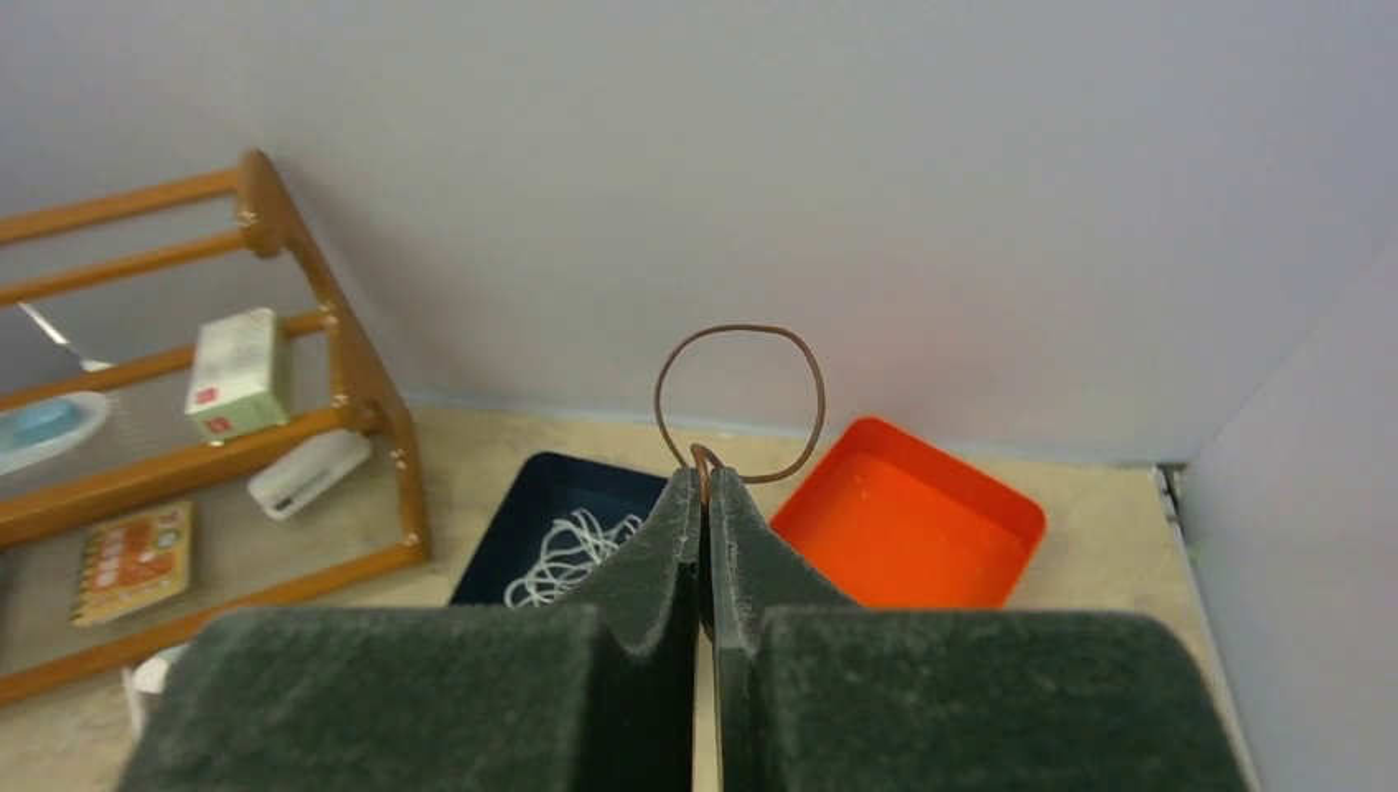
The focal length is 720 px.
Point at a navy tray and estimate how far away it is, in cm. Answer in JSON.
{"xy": [511, 528], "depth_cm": 62.1}
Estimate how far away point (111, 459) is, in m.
0.523
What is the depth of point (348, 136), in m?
0.512
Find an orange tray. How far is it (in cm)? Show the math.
Position in the image: (907, 512)
Endpoints: (808, 474), (1013, 588)
Span in the image = sqrt((1013 - 808)**2 + (588 - 474)**2) = 235 px
Actual span ~ 19.6 cm
Depth = focal length * actual span / span in the image = 720 * 19.6 / 235 = 60.1 cm
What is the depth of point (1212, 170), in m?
0.455
